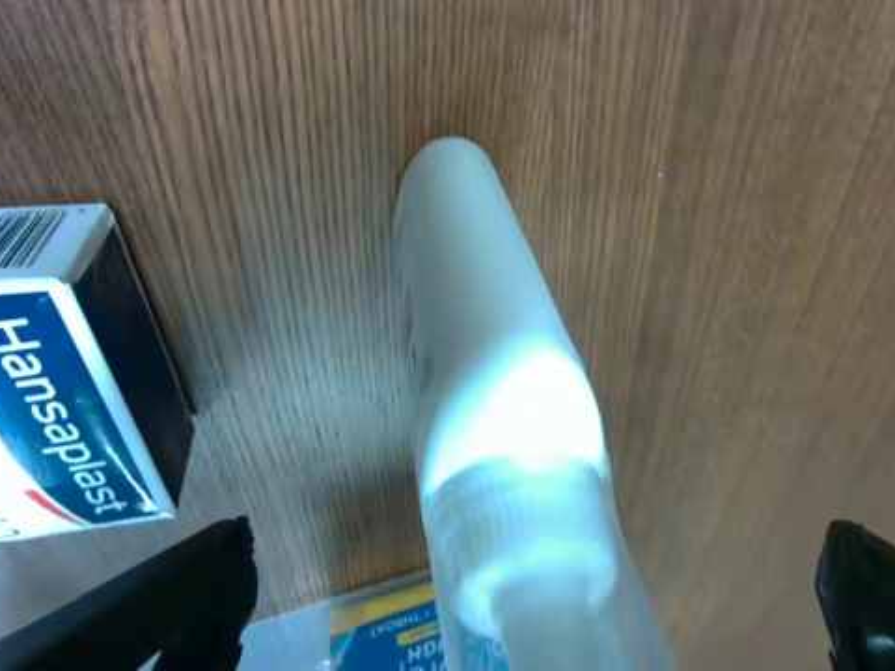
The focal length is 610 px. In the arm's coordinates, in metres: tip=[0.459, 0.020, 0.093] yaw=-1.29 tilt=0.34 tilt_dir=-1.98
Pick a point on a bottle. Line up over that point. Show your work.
Bottle: pixel (541, 595)
Going straight down, the gripper lands at: (441, 232)
Error right in the image: about -0.002 m
Error up in the image: about 0.009 m, after correcting for the viewing angle (in raw pixels, the point is below the landing spot)
Image right, in the arm's axes = (cos(yaw), sin(yaw)) = (cos(-1.29), sin(-1.29)) = (0.277, -0.961)
Image up, in the arm's axes = (-sin(yaw), cos(yaw)) = (0.961, 0.277)
Move = error right * image right + error up * image up = -0.002 * (0.277, -0.961) + 0.009 * (0.961, 0.277) = (0.008, 0.004) m
Goal = tip + move = (0.459, 0.020) + (0.008, 0.004) = (0.467, 0.024) m
Length of the move = sqrt(0.008^2 + 0.004^2) = 0.009 m
Already lined up (within 0.02 m)? 0.009 < 0.02, so yes
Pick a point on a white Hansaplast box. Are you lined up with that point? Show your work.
White Hansaplast box: pixel (64, 401)
Going straight down, the gripper lands at: (441, 232)
Error right in the image: about -0.092 m
Error up in the image: about -0.011 m
Image right, in the arm's axes = (cos(yaw), sin(yaw)) = (cos(-1.29), sin(-1.29)) = (0.277, -0.961)
Image up, in the arm's axes = (-sin(yaw), cos(yaw)) = (0.961, 0.277)
Move = error right * image right + error up * image up = -0.092 * (0.277, -0.961) + (-0.011) * (0.961, 0.277) = (-0.036, 0.085) m
Goal = tip + move = (0.459, 0.020) + (-0.036, 0.085) = (0.423, 0.105) m
Length of the move = sqrt((-0.036)^2 + 0.085^2) = 0.092 m
Lined up (within 0.02 m)? 0.092 >= 0.02, so no
